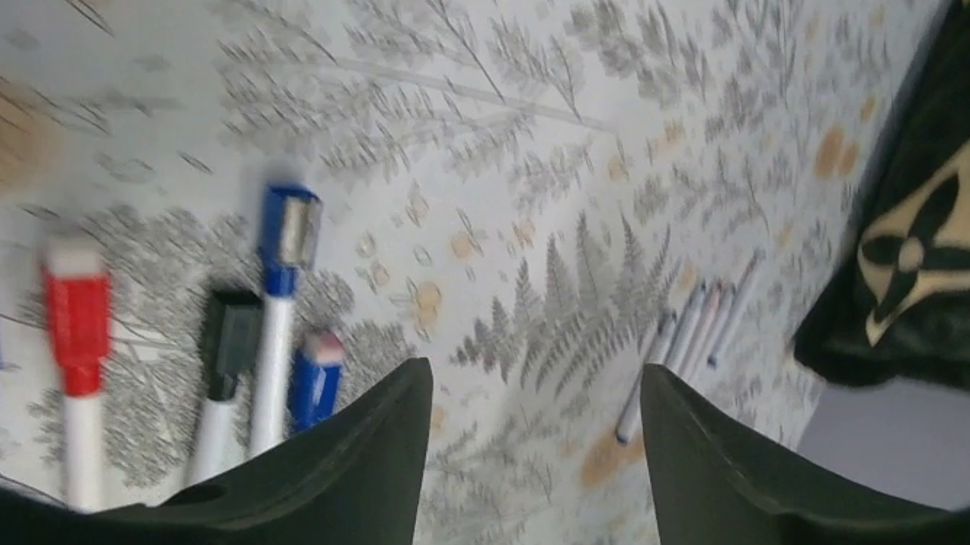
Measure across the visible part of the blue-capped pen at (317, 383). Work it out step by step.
True span ≈ 1.5 cm
Edges: (293, 380), (339, 386)
Span in pixels = √((339 - 293)² + (386 - 380)²) = 46 px
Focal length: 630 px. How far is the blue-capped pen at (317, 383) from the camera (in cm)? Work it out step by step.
Distance = focal length × true span / span in pixels = 630 × 1.5 / 46 = 20.5 cm
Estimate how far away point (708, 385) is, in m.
0.46
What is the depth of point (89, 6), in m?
0.14
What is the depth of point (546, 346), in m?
0.31
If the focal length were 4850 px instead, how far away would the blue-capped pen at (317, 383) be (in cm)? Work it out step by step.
Distance = focal length × true span / span in pixels = 4850 × 1.5 / 46 = 158.2 cm
